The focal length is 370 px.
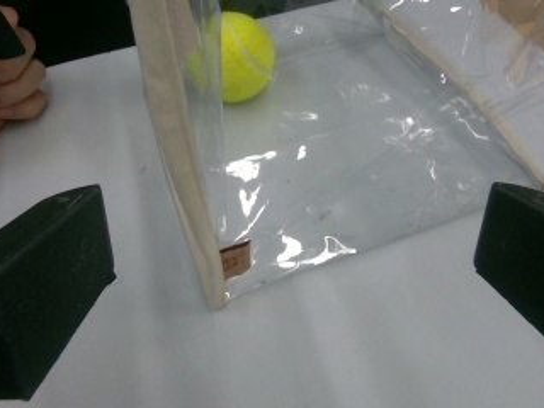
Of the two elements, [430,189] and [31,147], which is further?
[31,147]

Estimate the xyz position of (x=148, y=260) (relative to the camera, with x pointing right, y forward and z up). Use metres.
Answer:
(-0.081, 0.241, -0.037)

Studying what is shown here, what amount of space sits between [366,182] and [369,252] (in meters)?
0.055

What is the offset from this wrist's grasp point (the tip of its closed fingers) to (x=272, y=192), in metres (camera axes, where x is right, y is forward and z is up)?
(-0.007, 0.157, 0.014)

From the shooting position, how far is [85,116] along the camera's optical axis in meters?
0.308

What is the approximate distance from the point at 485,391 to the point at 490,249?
0.159 metres

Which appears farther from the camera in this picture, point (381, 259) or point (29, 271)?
point (381, 259)

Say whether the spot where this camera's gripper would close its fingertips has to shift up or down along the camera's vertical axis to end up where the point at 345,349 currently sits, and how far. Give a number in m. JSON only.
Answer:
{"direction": "down", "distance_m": 0.077}

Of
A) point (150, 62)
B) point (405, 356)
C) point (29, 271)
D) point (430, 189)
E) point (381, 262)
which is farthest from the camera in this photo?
point (430, 189)

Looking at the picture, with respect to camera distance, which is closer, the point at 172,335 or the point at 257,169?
the point at 172,335

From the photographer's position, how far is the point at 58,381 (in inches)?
8.09

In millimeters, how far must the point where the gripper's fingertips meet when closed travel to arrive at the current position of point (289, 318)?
125

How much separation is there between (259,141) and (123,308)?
0.156m

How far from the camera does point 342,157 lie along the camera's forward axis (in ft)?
0.927

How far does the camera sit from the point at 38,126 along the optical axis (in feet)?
0.997

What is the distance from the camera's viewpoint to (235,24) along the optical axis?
0.878 ft

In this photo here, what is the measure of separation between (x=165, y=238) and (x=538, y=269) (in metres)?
0.216

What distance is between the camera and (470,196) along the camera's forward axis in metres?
0.260

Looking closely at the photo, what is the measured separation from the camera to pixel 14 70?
0.264 m

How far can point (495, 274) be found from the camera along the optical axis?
0.084 metres

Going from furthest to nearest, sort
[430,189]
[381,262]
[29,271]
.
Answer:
[430,189], [381,262], [29,271]

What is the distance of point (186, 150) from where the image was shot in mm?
121

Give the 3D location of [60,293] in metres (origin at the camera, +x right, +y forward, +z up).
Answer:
(-0.040, 0.068, -0.017)

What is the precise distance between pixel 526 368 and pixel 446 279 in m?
0.060

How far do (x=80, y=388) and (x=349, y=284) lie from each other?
166mm

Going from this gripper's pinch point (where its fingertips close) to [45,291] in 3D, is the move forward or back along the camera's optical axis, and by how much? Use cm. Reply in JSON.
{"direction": "back", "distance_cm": 4.8}

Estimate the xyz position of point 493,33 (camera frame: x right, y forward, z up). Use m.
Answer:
(0.212, 0.354, 0.164)
